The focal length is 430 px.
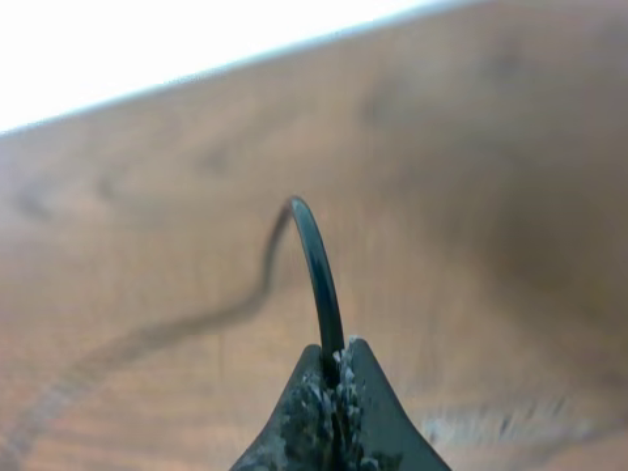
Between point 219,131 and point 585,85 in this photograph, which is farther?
point 219,131

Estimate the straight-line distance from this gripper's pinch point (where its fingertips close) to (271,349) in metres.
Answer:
0.189

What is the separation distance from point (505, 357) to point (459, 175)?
11.6 centimetres

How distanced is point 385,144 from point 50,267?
0.297m

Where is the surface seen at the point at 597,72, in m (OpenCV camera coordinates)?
(0.185, -0.106, 0.268)

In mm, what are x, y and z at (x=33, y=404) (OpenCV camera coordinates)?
(-211, 128, 324)

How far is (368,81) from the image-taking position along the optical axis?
324 mm

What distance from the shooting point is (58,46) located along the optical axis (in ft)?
1.173

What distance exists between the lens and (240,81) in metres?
0.367

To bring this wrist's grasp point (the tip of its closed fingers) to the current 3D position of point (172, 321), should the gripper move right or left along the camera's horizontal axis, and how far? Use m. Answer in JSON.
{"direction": "left", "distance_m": 0.105}

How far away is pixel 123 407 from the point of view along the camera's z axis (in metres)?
0.298

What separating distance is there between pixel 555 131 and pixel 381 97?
0.121m

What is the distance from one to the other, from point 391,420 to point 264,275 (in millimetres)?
239

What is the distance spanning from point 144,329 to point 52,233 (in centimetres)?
14.3

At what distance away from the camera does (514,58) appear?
29.1 cm

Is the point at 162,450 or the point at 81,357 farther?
the point at 81,357

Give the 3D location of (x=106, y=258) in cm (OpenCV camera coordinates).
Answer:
(-16.8, 1.9, 34.9)

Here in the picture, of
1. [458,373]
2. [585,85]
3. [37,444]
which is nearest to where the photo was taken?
[458,373]

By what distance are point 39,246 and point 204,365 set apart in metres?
0.206

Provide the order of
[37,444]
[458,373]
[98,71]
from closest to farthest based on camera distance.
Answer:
[458,373], [37,444], [98,71]

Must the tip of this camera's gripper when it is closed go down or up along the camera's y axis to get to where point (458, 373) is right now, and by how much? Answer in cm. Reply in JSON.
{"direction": "down", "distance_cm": 4.3}

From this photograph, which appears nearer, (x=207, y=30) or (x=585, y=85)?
(x=585, y=85)

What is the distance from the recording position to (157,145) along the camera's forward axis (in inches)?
14.70

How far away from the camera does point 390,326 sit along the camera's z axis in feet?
0.844

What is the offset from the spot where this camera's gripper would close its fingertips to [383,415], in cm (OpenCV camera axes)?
(0.8, -0.7, -3.2)

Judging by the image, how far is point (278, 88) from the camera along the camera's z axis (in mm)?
351

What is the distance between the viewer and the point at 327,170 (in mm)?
309
